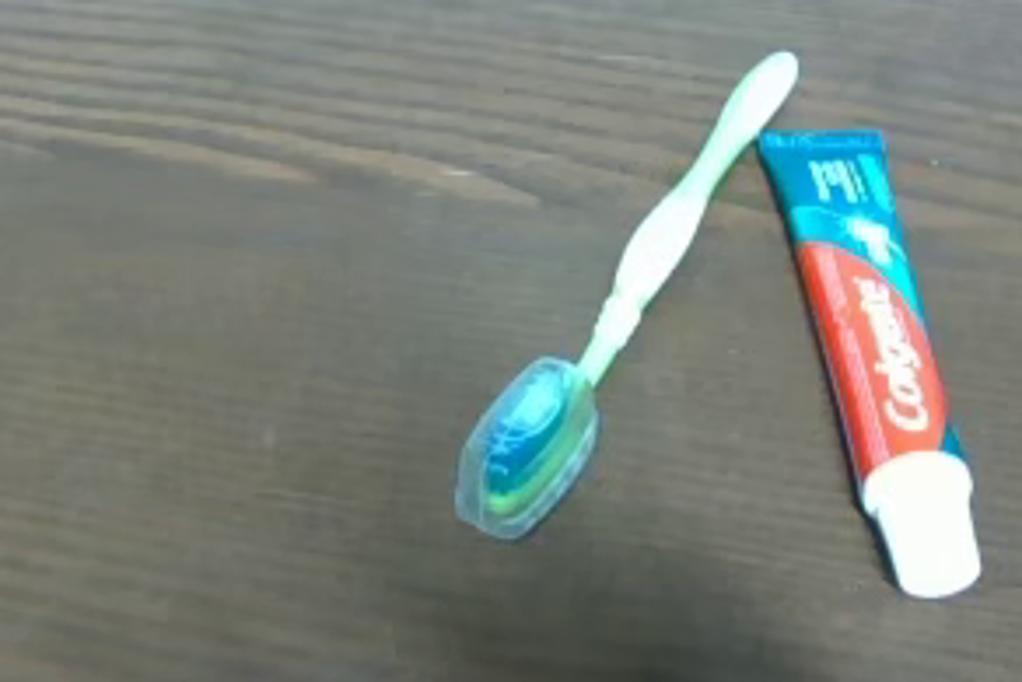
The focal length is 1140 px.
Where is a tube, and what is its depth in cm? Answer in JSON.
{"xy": [827, 176], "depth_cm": 29.3}
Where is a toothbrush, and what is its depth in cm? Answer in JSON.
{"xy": [530, 445], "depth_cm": 23.4}
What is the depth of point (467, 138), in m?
0.319
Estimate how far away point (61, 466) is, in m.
0.250
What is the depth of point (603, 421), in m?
0.261
